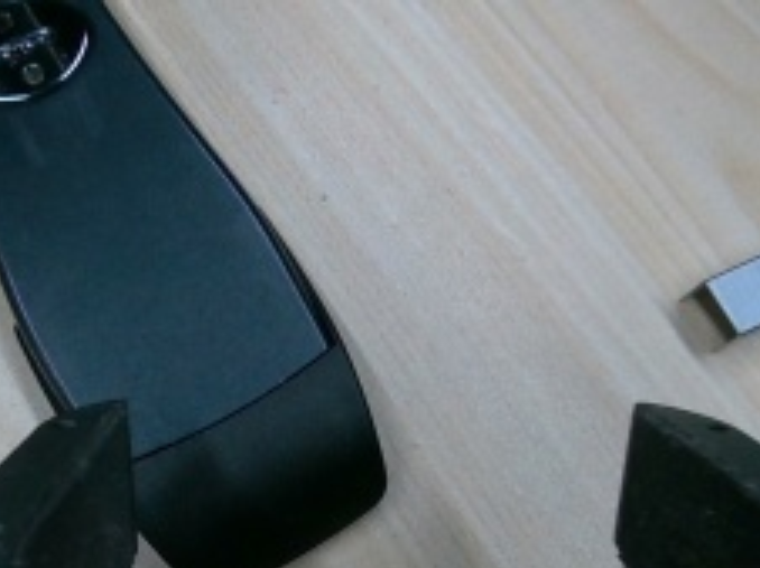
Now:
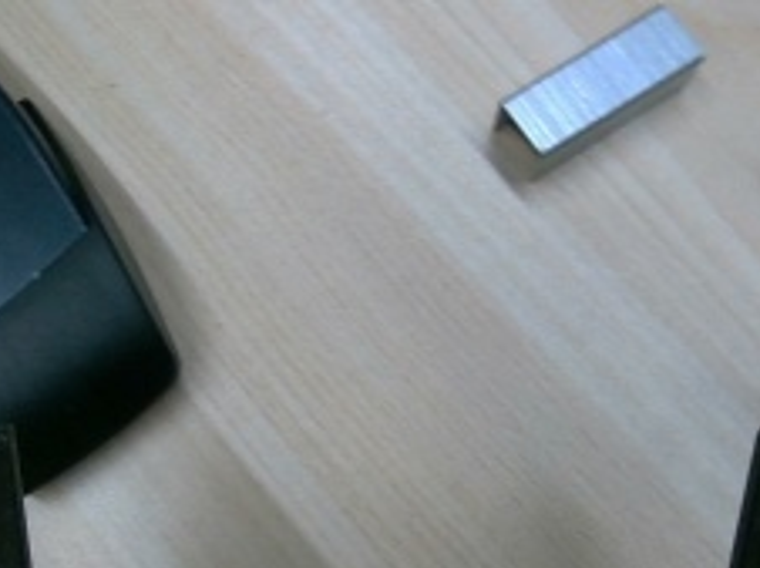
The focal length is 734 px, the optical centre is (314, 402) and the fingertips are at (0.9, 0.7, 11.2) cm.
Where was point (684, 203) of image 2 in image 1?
out of view
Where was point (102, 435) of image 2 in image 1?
[307, 543]
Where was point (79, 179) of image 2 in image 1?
[316, 293]
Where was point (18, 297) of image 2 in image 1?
[260, 399]
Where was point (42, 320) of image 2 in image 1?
[277, 424]
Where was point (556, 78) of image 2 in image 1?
[750, 267]
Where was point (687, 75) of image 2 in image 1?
out of view
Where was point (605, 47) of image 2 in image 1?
out of view
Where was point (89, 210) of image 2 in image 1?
[330, 325]
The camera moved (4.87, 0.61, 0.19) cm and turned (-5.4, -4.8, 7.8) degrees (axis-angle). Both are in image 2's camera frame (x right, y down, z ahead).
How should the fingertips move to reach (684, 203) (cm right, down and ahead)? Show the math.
In image 1: out of view, so can't triangulate
Estimated depth ≈ 13.2 cm
Right of the camera = (x - centre x) · depth / focal length = (684 - 314) · 13.2 / 734 = 6.7 cm
Down from the camera = (y - centre y) · depth / focal length = (203 - 402) · 13.2 / 734 = -3.6 cm
From the fingertips = (right, down, depth) - fingertips = (6.7, -3.6, 13.2) - (0.9, 0.7, 11.2) = (5.8, -4.3, 2.0) cm
Between the fingers? no
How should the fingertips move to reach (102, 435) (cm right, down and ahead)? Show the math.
In image 1: (307, 543)
Lens distortion: small
Without the rotation = (307, 543) rotated by (5.4, 4.8, -7.8) degrees = (382, 468)
Disparity in x = 382 - 102 = 280 px
Pixels from centre = 382 - 314 = 68 px
Depth = (focal length · move right - pixels from centre · move ahead) / disparity = (734 · 4.87 - 68 · 0.19) / 280 = (3574.58 - 12.92) / 280 = 3561.66 / 280 = 12.7 cm
Right of the camera = (x - centre x) · depth / focal length = (102 - 314) · 12.7 / 734 = -3.7 cm
Down from the camera = (y - centre y) · depth / focal length = (435 - 402) · 12.7 / 734 = 0.6 cm
From the fingertips = (right, down, depth) - fingertips = (-3.7, 0.6, 12.7) - (0.9, 0.7, 11.2) = (-4.6, -0.1, 1.5) cm
Between the fingers? maybe
